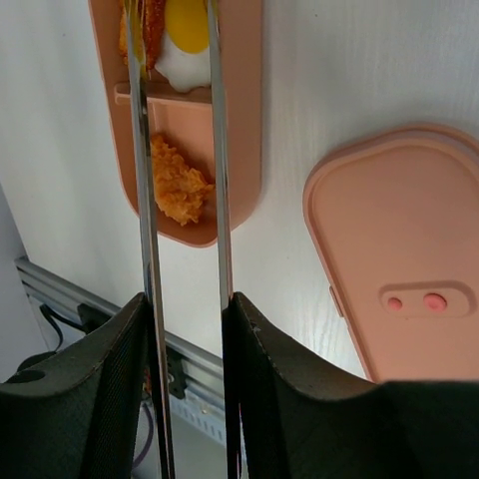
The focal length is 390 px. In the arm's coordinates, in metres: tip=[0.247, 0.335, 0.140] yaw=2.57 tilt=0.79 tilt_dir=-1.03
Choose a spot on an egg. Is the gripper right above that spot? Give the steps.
Egg: at (183, 62)
Spot straight below the gripper: (330, 198)
Gap right in the picture: about -0.111 m
Gap up in the picture: about 0.063 m
Picture right, in the arm's axes = (cos(yaw), sin(yaw)) = (cos(2.57), sin(2.57)) = (-0.841, 0.541)
Picture up, in the arm's axes = (-sin(yaw), cos(yaw)) = (-0.541, -0.841)
Move = gap right * picture right + gap up * picture up = -0.111 * (-0.841, 0.541) + 0.063 * (-0.541, -0.841) = (0.059, -0.113) m
New position = tip + move = (0.247, 0.335) + (0.059, -0.113) = (0.306, 0.222) m
Length of the move = sqrt(0.059^2 + (-0.113)^2) = 0.127 m
Lined up (within 0.02 m)? 0.127 >= 0.02, so no
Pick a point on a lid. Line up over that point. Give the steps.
Lid: at (409, 212)
Spot straight below the gripper: (330, 198)
Gap right in the picture: about 0.042 m
Gap up in the picture: about 0.007 m, ignoring height (the point only appears below the landing spot because of the viewpoint)
Picture right, in the arm's axes = (cos(yaw), sin(yaw)) = (cos(2.57), sin(2.57)) = (-0.841, 0.541)
Picture up, in the arm's axes = (-sin(yaw), cos(yaw)) = (-0.541, -0.841)
Move = gap right * picture right + gap up * picture up = 0.042 * (-0.841, 0.541) + 0.007 * (-0.541, -0.841) = (-0.039, 0.017) m
New position = tip + move = (0.247, 0.335) + (-0.039, 0.017) = (0.208, 0.352) m
Length of the move = sqrt((-0.039)^2 + 0.017^2) = 0.043 m
Lined up before the move (within 0.02 m)? 0.043 >= 0.02, so no
